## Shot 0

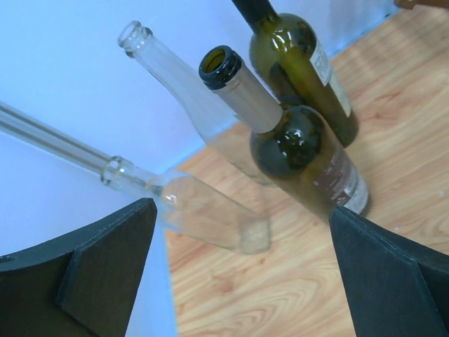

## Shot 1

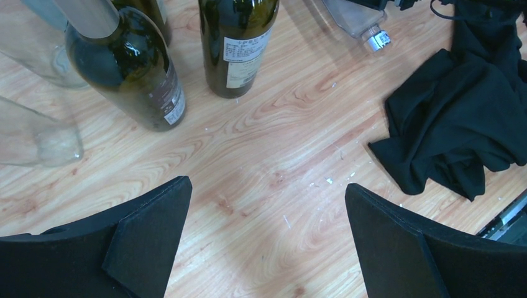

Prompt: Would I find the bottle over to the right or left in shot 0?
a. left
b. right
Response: b.

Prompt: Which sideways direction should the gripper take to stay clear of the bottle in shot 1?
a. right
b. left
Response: a.

